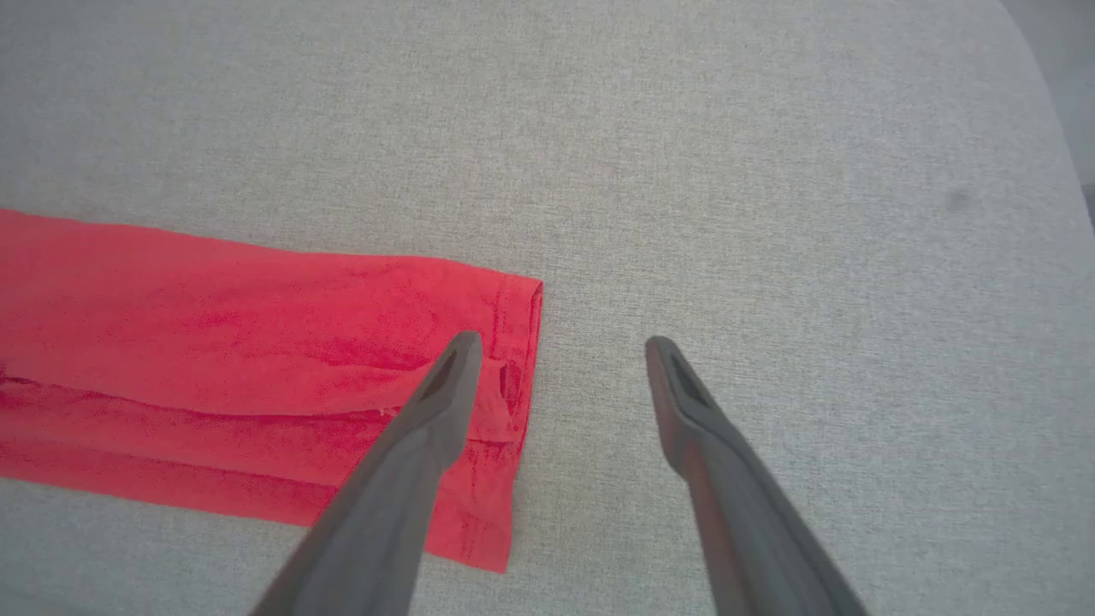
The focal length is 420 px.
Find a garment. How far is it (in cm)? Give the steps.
Position in the image: (215, 362)
Edges: (235, 514), (273, 249)
Apparent span = sqrt((273 - 235)^2 + (514 - 249)^2) = 268 px
Physical span ≈ 13.1 cm
Distance from the camera = focal length * physical span / apparent span = 420 * 13.1 / 268 = 20.5 cm
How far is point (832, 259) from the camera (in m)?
0.22
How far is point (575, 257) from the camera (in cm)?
21.8
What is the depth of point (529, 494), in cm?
19.7
